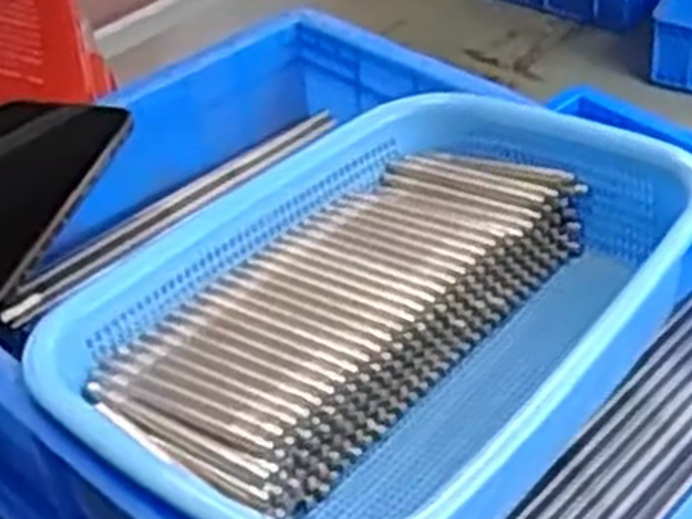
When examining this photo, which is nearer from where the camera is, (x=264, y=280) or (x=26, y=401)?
(x=26, y=401)

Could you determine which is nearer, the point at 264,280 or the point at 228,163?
the point at 264,280

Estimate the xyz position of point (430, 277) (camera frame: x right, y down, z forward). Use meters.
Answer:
(0.040, 0.009, 0.537)

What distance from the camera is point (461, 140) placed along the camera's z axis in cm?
61.0

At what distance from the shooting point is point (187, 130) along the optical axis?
26.63 inches

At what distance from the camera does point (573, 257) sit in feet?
1.928

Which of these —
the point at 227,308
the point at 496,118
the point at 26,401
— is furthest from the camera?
the point at 496,118

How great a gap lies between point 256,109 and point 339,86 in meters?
0.051

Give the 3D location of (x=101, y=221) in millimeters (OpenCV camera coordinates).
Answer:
(-134, -22, 652)

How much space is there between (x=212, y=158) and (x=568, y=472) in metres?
0.311

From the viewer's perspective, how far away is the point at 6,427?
54.7 cm

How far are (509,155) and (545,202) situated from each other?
0.036m

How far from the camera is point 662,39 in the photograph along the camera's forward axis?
1.529m

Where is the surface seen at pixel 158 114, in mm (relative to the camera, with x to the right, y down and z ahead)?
(-106, -83, 660)

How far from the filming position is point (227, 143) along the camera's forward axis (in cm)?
69.0

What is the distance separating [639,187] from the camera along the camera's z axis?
21.88 inches

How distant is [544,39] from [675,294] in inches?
47.22

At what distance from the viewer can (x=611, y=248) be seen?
58.3 cm

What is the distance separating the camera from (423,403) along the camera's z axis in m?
0.524

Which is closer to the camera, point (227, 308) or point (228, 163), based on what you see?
point (227, 308)

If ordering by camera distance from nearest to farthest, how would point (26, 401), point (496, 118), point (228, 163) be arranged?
point (26, 401) → point (496, 118) → point (228, 163)

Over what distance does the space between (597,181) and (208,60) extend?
0.240 metres

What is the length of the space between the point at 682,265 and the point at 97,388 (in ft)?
0.898
